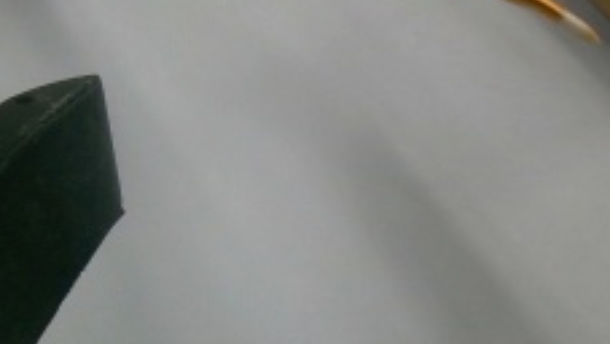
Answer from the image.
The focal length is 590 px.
- I'd like the distance from the camera to point (444, 310). Report lengths in centimetres.
- 16.4 cm
- What distance is point (476, 305) from the camera at in centimetres?
- 16.3 cm
- What's the camera's distance to point (76, 200) in centimetres?
- 7.6 cm
- Point (98, 111) vs point (581, 122), which is nearer the lens?
- Point (98, 111)
- What's farther from the viewpoint: point (356, 307) or point (1, 213)?
- Point (356, 307)
